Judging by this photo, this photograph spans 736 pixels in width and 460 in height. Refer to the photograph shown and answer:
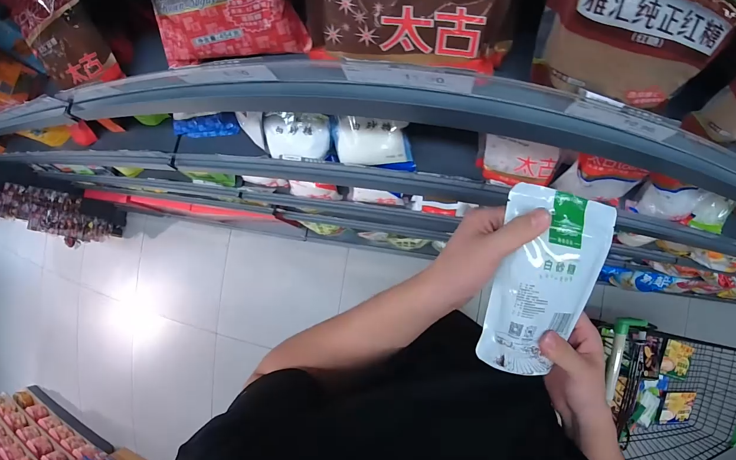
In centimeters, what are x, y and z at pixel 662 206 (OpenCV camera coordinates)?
(46.3, -4.5, 43.0)

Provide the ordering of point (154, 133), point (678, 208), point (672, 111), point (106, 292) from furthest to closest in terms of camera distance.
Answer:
point (106, 292), point (154, 133), point (678, 208), point (672, 111)

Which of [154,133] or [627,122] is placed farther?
[154,133]

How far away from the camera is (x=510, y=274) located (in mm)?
313

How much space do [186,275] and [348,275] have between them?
88.9 cm

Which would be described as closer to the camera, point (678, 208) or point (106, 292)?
point (678, 208)

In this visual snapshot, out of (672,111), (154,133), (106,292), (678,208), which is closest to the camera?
(672,111)

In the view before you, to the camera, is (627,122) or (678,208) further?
(678,208)

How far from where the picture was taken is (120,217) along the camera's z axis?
178.5 centimetres

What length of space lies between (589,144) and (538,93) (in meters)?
0.08

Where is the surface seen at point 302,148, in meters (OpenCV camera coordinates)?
(-0.100, -0.124, 0.533)

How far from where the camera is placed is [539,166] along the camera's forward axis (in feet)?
1.52

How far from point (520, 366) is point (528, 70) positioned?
274mm

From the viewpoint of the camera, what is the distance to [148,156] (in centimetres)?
62.1

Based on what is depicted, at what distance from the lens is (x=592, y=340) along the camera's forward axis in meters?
0.32

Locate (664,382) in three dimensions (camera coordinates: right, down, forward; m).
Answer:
(1.089, 0.554, 0.905)

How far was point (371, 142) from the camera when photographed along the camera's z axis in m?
0.52

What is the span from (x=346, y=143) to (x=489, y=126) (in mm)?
268

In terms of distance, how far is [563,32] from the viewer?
18.6 cm

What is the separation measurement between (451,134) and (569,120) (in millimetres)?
257

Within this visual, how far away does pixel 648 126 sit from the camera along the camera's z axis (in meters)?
0.22

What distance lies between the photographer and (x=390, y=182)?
0.55 meters

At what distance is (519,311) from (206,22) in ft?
1.27
